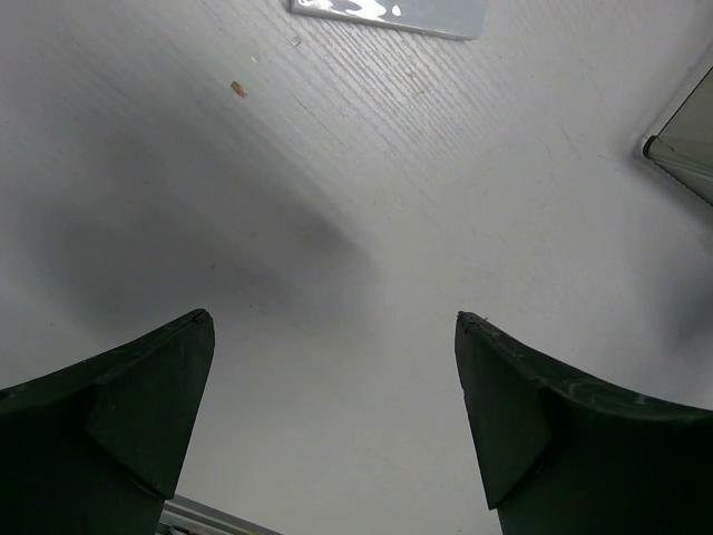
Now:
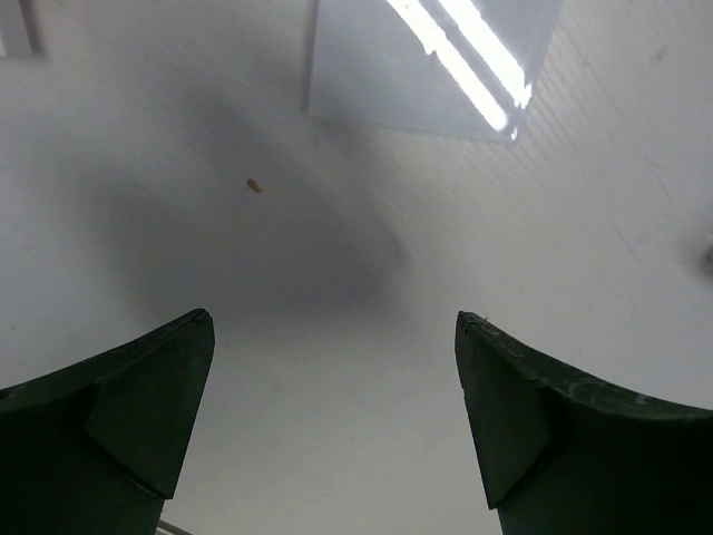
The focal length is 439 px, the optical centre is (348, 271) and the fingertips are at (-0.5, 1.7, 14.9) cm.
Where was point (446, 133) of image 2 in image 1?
[414, 28]
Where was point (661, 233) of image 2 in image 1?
[596, 131]
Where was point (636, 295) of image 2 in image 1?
[581, 192]
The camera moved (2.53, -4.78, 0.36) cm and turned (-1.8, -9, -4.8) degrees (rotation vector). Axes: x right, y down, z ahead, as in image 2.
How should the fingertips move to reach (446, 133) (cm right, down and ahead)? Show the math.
Match in image 1: (414, 28)
Lens distortion: small
Corrected for the turn = (414, 28) rotated by (1.8, 9, 4.8) degrees = (511, 9)
Disparity in y = 9 - 133 = -124 px
Pixels from centre = 9 - 271 = -262 px
Depth = (focal length * move down - pixels from centre * move ahead) / disparity = (439 * (-4.78) - (-262) * 0.36) / (-124) = (-2098.42 - (-94.32)) / (-124) = -2004.1 / (-124) = 16.2 cm
Right of the camera = (x - centre x) * depth / focal length = (446 - 348) * 16.2 / 439 = 3.6 cm
Down from the camera = (y - centre y) * depth / focal length = (133 - 271) * 16.2 / 439 = -5.1 cm
From the fingertips = (right, down, depth) - fingertips = (3.6, -5.1, 16.2) - (-0.5, 1.7, 14.9) = (4.1, -6.8, 1.3) cm
If I closed now, would that point be between the fingertips? no
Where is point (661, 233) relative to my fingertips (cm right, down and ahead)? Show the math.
Match in image 1: (596, 131)
Lens distortion: small
Corrected for the turn = (596, 131) rotated by (1.8, 9, 4.8) degrees = (714, 126)
Disparity in y = 126 - 233 = -107 px
Pixels from centre = 126 - 271 = -145 px
Depth = (focal length * move down - pixels from centre * move ahead) / disparity = (439 * (-4.78) - (-145) * 0.36) / (-107) = (-2098.42 - (-52.2)) / (-107) = -2046.22 / (-107) = 19.1 cm
Right of the camera: about 13.8 cm
Down from the camera: about -1.7 cm
From the fingertips = (right, down, depth) - fingertips = (13.8, -1.7, 19.1) - (-0.5, 1.7, 14.9) = (14.3, -3.4, 4.2) cm
If I closed now, would that point be between the fingertips? no
